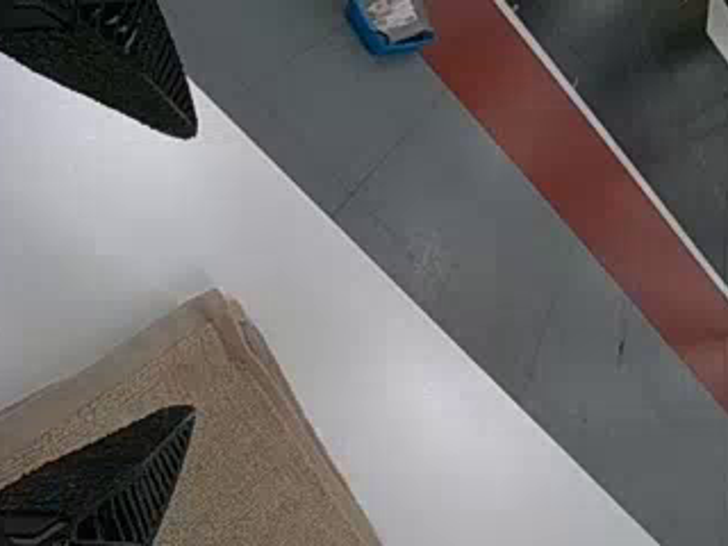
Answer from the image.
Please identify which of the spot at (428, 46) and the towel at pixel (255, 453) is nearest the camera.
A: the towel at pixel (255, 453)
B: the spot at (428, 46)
A

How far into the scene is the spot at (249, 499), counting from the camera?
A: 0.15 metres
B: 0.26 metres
B

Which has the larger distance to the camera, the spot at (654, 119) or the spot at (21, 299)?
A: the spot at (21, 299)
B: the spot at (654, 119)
B

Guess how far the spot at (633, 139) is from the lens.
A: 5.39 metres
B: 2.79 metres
B

